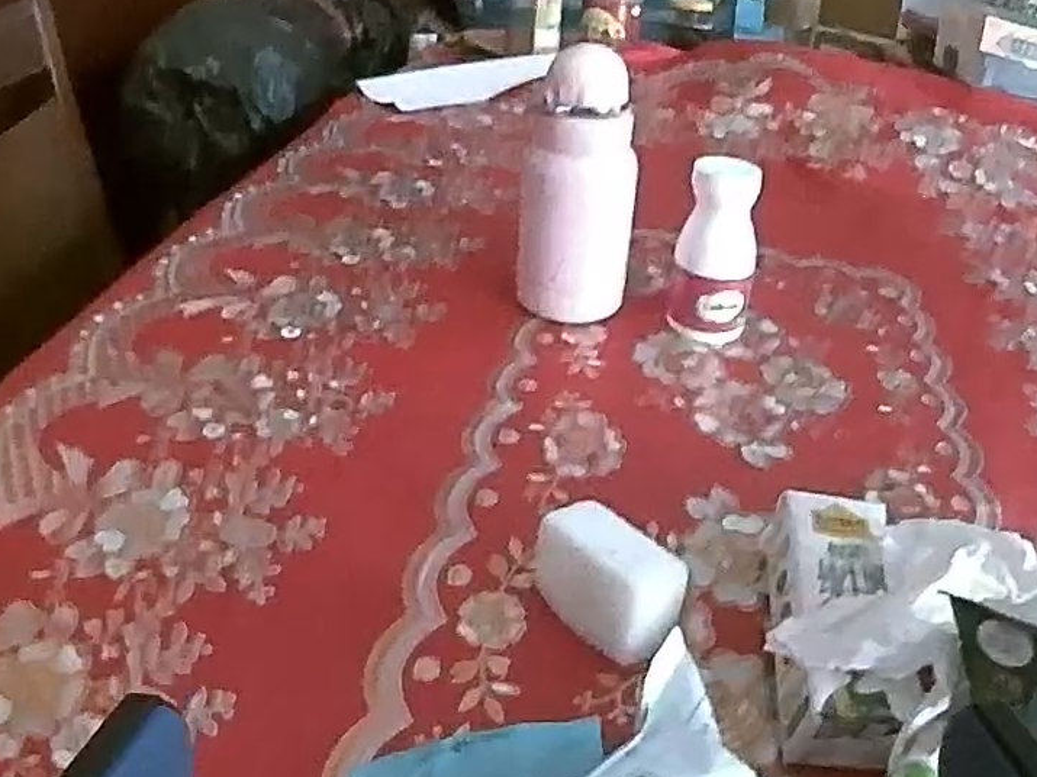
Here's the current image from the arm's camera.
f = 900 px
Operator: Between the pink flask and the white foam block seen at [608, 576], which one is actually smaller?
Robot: white foam block
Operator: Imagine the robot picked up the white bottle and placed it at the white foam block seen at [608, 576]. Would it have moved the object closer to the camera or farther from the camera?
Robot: closer
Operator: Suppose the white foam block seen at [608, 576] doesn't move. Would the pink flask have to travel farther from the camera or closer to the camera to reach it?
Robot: closer
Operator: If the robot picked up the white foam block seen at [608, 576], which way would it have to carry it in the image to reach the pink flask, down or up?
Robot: up
